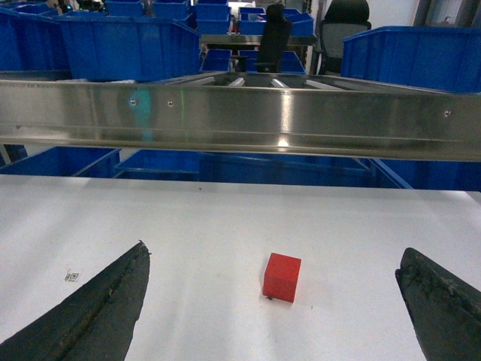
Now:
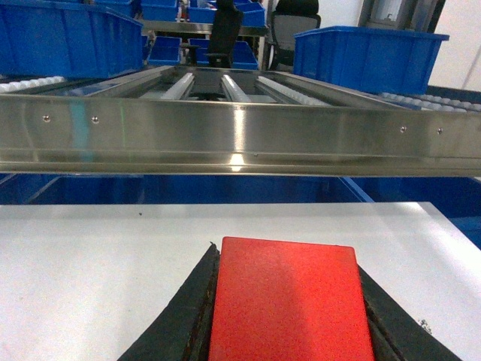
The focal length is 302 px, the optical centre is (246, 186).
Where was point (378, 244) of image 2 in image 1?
[420, 223]
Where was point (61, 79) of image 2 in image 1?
[133, 81]
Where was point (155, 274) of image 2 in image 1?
[214, 233]
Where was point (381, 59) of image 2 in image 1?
[432, 57]
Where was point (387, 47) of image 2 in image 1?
[438, 45]
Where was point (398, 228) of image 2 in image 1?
[442, 211]
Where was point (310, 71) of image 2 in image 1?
[357, 74]
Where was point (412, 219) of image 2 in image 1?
[458, 204]
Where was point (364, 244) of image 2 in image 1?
[407, 223]
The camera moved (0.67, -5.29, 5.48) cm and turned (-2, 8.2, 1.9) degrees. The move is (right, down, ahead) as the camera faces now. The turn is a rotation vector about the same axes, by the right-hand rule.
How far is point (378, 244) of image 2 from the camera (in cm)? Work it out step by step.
Same point in image 1: (420, 223)
Lens distortion: small
Without the rotation = (420, 223) rotated by (2, -8.2, -1.9) degrees = (367, 206)
Shift in y = 206 - 244 = -38 px
Pixels from centre = 206 - 186 = 20 px
Depth = (focal length * move down - pixels from centre * move ahead) / shift = (302 * (-5.29) - 20 * 5.48) / (-38) = (-1597.58 - 109.6) / (-38) = -1707.18 / (-38) = 44.9 cm
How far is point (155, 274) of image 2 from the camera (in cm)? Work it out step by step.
Same point in image 1: (214, 233)
Lens distortion: small
Without the rotation = (214, 233) rotated by (2, -8.2, -1.9) degrees = (171, 225)
Shift in y = 225 - 274 = -49 px
Pixels from centre = 225 - 186 = 39 px
Depth = (focal length * move down - pixels from centre * move ahead) / shift = (302 * (-5.29) - 39 * 5.48) / (-49) = (-1597.58 - 213.72) / (-49) = -1811.3 / (-49) = 37.0 cm
